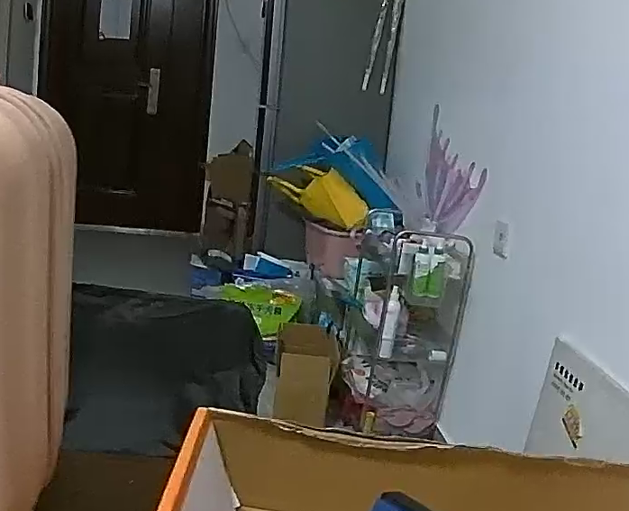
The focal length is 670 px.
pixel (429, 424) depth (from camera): 202.9 centimetres
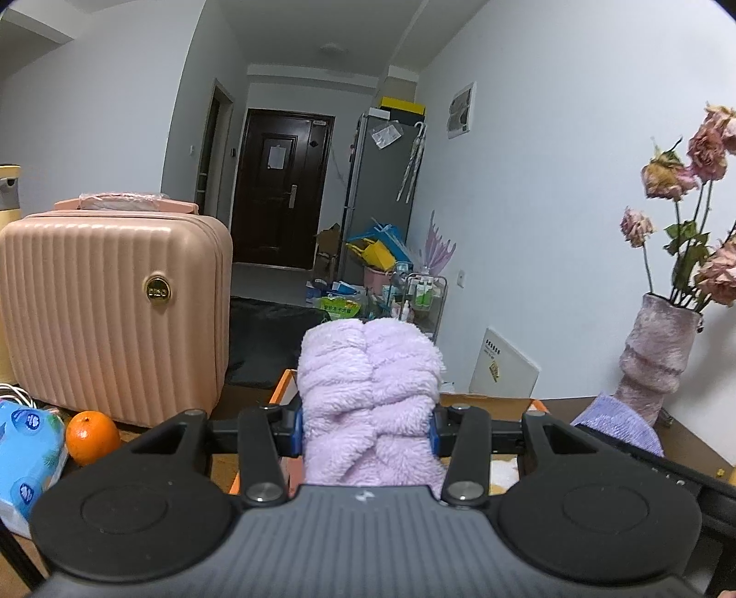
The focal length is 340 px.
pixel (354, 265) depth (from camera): 283.3 centimetres
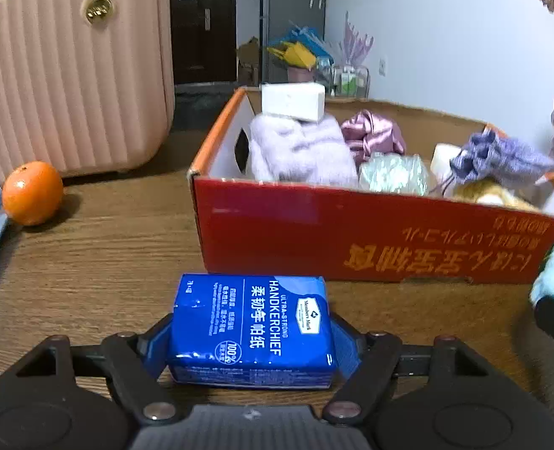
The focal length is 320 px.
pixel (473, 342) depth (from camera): 15.7 centimetres
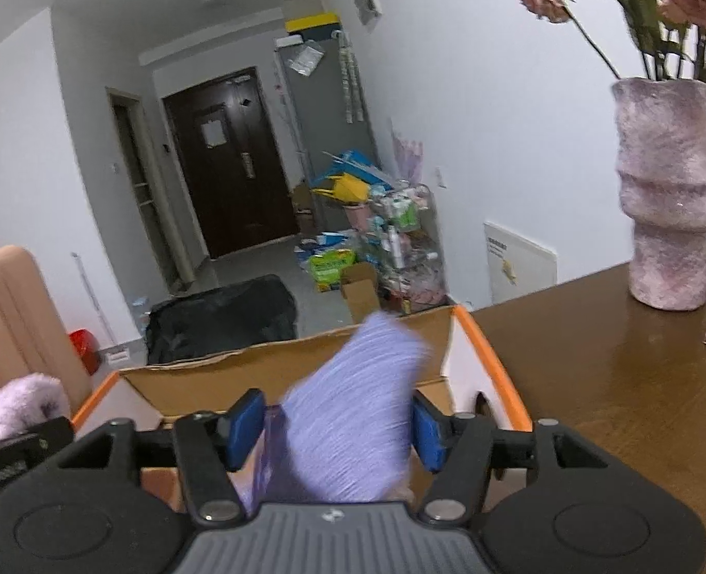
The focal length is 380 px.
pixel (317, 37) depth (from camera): 235.9 centimetres
